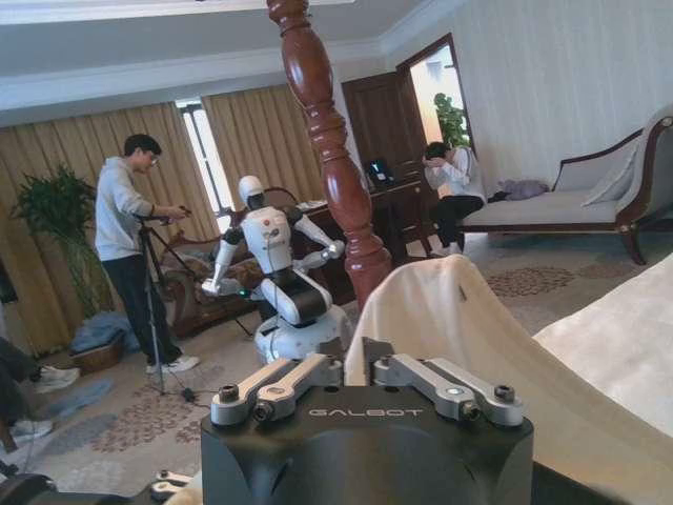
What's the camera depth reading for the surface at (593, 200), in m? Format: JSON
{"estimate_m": 2.67}
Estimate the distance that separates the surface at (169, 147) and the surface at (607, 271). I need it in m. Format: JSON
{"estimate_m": 4.26}
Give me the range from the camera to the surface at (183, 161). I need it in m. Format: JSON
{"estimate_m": 4.64}
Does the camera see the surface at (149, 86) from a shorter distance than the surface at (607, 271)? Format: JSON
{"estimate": false}
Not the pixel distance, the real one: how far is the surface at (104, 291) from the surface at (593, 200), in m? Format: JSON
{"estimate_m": 4.34}
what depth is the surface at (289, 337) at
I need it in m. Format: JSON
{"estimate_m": 2.30}
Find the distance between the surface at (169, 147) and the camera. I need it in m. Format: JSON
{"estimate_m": 4.56}
